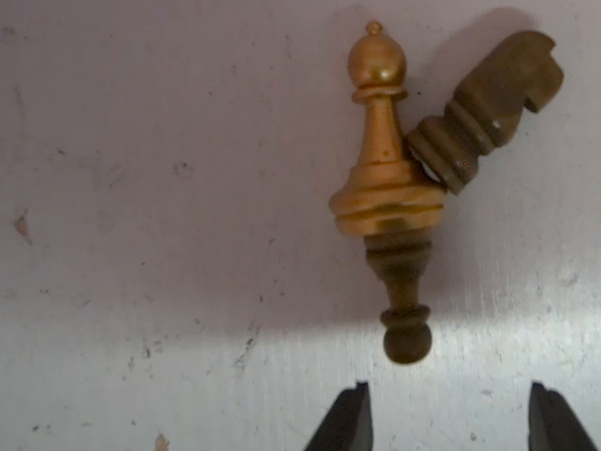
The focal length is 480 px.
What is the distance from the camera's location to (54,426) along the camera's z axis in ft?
0.504

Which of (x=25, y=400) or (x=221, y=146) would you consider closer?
(x=221, y=146)

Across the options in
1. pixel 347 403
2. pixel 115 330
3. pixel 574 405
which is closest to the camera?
pixel 347 403

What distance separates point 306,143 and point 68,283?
0.217ft

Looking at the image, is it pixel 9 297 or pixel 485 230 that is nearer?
pixel 485 230

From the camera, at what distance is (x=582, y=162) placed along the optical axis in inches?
4.05

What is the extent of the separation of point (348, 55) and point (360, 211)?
0.116ft

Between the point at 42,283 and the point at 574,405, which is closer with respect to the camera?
the point at 574,405

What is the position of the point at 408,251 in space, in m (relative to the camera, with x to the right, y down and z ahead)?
(0.023, 0.005, 0.101)

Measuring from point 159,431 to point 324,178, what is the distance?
7.6 cm

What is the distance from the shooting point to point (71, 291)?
14.2 centimetres

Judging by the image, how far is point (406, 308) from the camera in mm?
107

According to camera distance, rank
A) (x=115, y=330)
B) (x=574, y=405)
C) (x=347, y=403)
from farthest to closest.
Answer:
(x=115, y=330) > (x=574, y=405) > (x=347, y=403)

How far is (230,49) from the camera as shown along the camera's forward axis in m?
0.115

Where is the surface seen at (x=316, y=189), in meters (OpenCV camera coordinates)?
(0.005, -0.008, 0.121)

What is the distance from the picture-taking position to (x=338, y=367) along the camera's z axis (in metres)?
0.133

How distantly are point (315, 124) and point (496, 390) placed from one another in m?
0.080

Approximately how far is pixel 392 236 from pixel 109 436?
9.4 cm

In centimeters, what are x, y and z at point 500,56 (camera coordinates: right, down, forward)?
(4.1, -3.3, 9.2)

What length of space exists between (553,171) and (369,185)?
47 millimetres

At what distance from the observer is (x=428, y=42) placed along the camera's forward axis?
104 millimetres

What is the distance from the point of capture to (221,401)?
14.2cm

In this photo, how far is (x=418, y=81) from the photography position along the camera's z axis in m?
0.107
